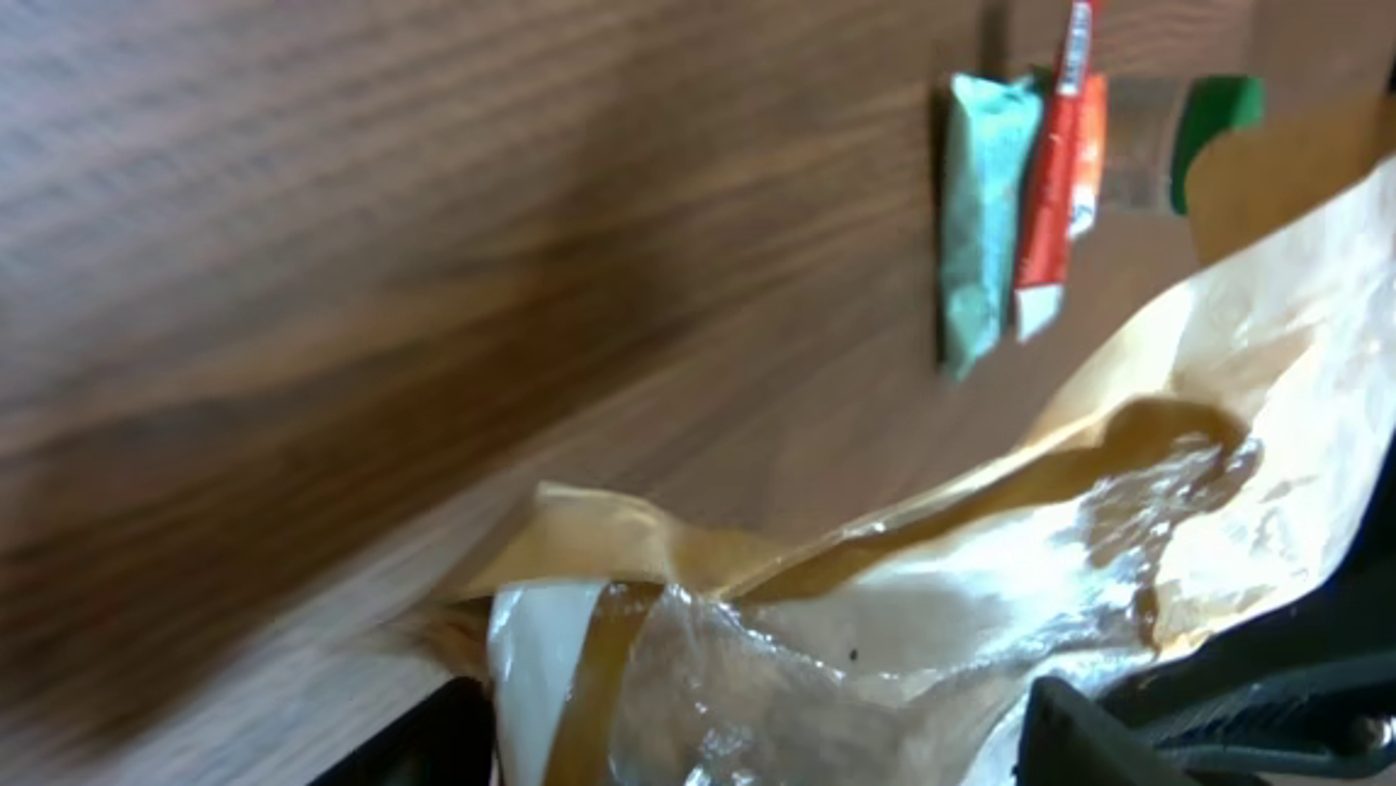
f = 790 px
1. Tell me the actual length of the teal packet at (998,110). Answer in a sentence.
The length of the teal packet at (998,110) is about 11.5 cm.
